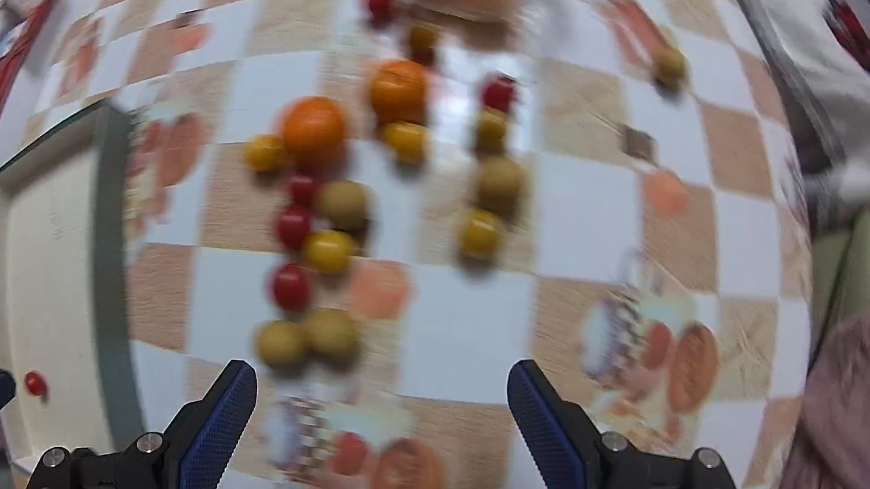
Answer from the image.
[request] How wide is the yellow cherry tomato at 327,251, for grasping purposes (cm)? Answer in JSON.
[reply] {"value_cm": 2.4}
[request] From this photo, how wide is the small red tomato at 290,284 (cm)? Answer in JSON.
[reply] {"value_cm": 2.0}
[request] The small red tomato at 290,284 — depth (cm)? Answer in JSON.
[reply] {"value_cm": 18.7}
[request] How far is it from the yellow cherry tomato at 327,251 over to the small red tomato at 290,284 (cm)? Answer in JSON.
[reply] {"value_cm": 2.5}
